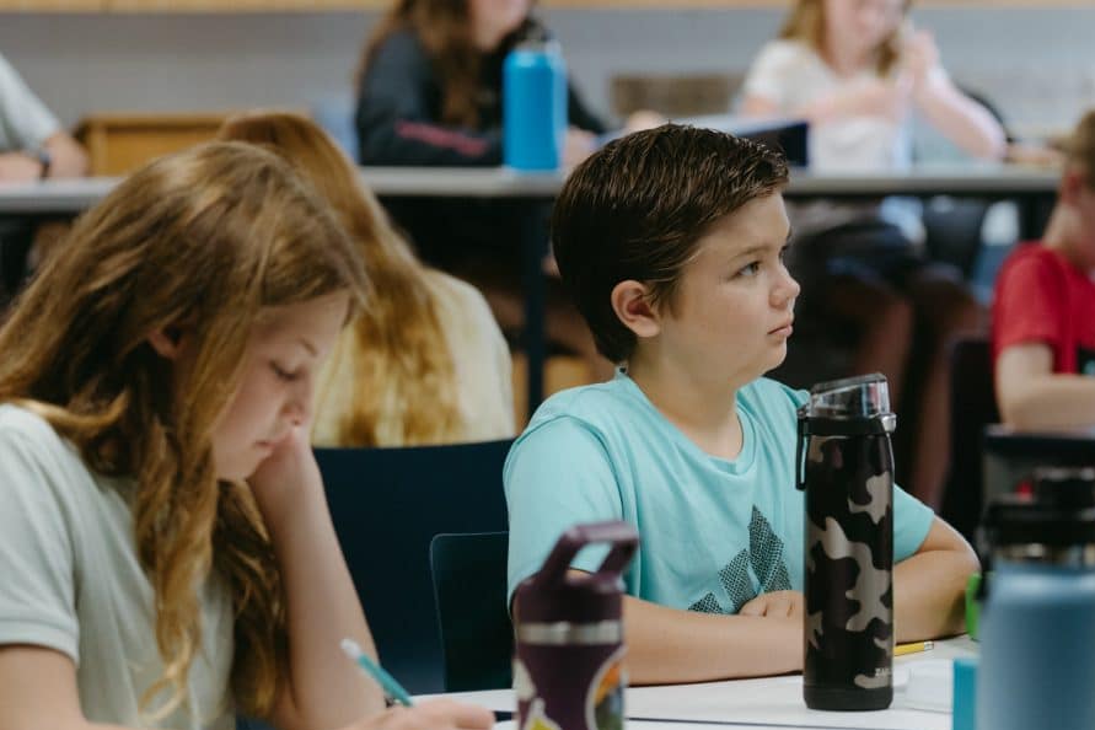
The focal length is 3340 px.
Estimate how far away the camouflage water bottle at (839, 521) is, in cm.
259.4
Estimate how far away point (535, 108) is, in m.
6.06
